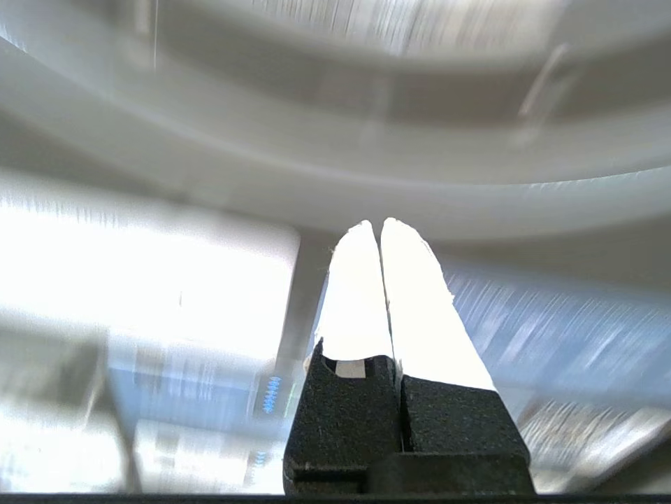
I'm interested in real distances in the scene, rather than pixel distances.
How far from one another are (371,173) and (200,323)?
0.136 metres

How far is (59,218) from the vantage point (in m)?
0.216

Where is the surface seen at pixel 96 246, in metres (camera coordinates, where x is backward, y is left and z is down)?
(-0.227, 0.119, -0.003)

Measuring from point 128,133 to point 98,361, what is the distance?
0.584ft

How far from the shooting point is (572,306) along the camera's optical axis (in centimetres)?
22.9

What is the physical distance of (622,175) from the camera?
0.621 ft

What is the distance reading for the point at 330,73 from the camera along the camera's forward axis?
177 millimetres

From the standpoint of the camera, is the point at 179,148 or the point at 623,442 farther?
the point at 623,442

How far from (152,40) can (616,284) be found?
0.229m

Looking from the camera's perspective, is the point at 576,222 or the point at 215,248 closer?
the point at 576,222

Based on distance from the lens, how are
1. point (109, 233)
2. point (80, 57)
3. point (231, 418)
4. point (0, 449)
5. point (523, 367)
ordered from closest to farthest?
point (80, 57) → point (109, 233) → point (523, 367) → point (231, 418) → point (0, 449)

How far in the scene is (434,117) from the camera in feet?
0.612

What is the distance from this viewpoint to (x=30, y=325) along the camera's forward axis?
277mm

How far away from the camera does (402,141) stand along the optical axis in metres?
0.191

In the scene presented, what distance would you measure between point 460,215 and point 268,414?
208 mm

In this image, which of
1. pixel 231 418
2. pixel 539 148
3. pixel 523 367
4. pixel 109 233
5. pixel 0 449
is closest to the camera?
pixel 539 148

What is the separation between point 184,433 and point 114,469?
0.121m

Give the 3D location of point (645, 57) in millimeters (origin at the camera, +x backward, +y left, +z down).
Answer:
(-170, -118, -74)

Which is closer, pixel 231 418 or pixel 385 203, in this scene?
pixel 385 203

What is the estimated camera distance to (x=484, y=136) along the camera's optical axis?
18.9 centimetres

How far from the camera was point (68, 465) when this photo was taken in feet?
1.394

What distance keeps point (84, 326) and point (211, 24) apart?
19.6cm

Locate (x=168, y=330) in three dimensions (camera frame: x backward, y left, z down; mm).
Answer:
(-270, 98, 46)
